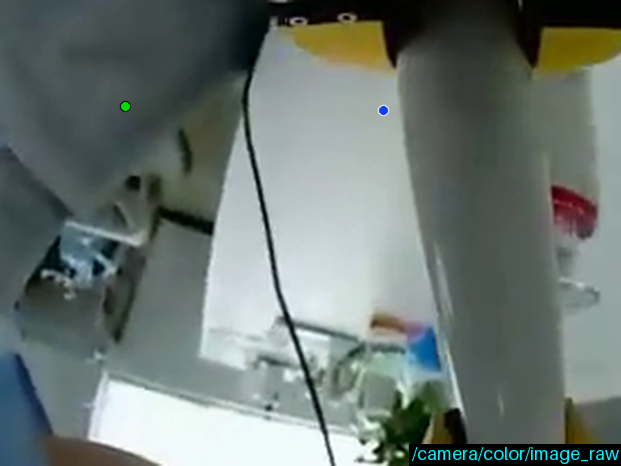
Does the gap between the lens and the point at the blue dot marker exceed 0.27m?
yes
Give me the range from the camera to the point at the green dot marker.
around 0.298m
